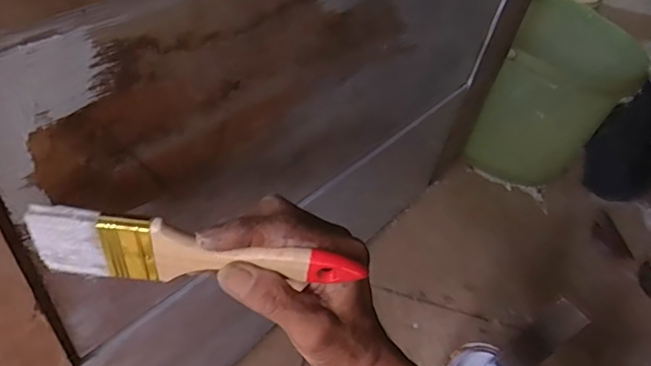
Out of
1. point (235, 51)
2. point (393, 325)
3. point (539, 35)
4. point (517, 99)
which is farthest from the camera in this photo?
point (539, 35)

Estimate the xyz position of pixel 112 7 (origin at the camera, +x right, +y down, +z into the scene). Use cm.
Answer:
(-10.5, -8.6, 24.7)

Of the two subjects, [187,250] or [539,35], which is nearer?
[187,250]

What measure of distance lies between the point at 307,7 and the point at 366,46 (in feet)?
0.358

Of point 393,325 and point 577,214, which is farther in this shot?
point 577,214

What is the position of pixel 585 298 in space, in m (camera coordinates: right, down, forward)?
(0.405, 0.180, 0.804)

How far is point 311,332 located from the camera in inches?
11.05

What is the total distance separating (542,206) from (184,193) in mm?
755

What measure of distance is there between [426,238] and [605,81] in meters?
0.493

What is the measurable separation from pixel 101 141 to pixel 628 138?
3.376 ft

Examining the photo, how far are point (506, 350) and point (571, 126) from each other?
0.483 metres

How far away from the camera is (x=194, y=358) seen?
0.566 metres

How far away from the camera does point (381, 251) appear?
2.630 ft

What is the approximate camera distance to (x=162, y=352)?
0.486 m

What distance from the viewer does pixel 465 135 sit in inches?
35.70

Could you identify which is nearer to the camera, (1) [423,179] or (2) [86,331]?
(2) [86,331]

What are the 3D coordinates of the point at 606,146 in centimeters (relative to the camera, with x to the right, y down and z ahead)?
(57.5, -7.4, 105.4)

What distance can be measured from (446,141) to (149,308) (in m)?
0.579

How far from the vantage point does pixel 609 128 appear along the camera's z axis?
3.358 ft

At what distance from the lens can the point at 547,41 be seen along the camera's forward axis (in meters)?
1.060

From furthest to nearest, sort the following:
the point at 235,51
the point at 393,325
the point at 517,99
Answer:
the point at 517,99 → the point at 393,325 → the point at 235,51

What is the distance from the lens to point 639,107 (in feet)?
3.156

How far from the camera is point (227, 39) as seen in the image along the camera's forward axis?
1.044 feet
